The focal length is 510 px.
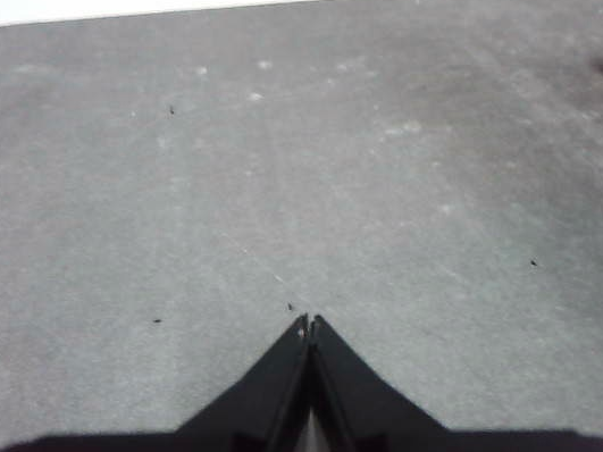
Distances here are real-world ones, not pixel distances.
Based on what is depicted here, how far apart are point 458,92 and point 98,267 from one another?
0.347 m

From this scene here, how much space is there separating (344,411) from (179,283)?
0.230 meters

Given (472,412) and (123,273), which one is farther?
(123,273)

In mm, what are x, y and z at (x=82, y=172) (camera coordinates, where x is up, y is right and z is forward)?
(41, -165, 392)

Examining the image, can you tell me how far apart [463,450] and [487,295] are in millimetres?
247

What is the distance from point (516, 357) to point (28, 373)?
24.1 centimetres

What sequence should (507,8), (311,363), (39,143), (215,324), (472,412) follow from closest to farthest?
(311,363), (472,412), (215,324), (39,143), (507,8)

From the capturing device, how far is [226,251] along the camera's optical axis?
1.051 feet

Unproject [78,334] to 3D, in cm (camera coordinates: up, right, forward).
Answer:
(-5.7, -11.7, 27.5)

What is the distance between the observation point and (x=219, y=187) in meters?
0.373

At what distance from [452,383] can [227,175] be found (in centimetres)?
22.0

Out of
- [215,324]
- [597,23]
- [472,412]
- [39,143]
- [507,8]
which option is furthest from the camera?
[507,8]

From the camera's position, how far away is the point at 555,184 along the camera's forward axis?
1.191ft

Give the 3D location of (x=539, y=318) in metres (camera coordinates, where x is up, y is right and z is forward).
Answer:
(-0.049, 0.126, 0.272)

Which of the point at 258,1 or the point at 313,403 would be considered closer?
the point at 313,403

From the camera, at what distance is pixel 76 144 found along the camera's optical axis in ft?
1.390

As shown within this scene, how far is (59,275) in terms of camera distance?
309 mm

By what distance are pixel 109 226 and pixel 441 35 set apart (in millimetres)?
429

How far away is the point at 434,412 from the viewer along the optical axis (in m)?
0.233

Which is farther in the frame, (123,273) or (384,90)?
(384,90)

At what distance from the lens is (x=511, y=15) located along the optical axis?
624mm

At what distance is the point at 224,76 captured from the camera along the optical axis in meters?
0.518

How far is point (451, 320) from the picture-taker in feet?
0.896
